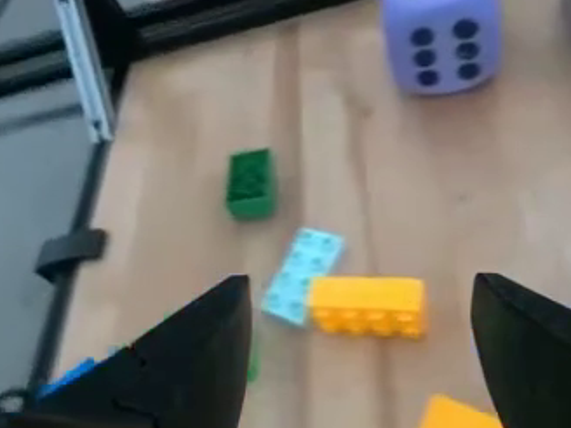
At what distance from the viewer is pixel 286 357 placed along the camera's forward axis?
1.129ft

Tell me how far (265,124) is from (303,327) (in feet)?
0.62

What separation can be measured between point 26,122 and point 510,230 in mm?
2159

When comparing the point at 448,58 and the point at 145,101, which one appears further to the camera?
the point at 145,101

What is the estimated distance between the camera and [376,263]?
0.36 metres

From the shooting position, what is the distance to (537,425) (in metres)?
0.08

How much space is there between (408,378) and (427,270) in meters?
0.07

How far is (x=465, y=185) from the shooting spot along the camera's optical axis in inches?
14.64

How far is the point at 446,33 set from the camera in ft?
1.23

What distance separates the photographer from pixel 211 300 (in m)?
0.09

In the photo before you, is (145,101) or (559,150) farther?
(145,101)

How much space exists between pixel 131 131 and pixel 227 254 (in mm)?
188

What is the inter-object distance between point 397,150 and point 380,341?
0.15 meters

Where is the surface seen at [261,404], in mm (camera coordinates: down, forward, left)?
(111, 332, 14)

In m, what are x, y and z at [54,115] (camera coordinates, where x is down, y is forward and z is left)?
(-0.370, 2.127, 0.865)

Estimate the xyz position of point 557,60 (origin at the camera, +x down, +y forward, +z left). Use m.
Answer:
(-0.115, 0.408, -0.203)

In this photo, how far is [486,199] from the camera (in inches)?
14.20

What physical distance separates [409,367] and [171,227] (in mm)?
213

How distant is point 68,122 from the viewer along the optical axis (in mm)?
2068

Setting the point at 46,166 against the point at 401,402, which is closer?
the point at 401,402

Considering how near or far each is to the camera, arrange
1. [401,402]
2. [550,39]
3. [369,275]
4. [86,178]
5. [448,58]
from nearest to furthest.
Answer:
[401,402] → [369,275] → [448,58] → [550,39] → [86,178]

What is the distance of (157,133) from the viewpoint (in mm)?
509

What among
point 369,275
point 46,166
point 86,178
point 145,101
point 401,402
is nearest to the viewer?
point 401,402
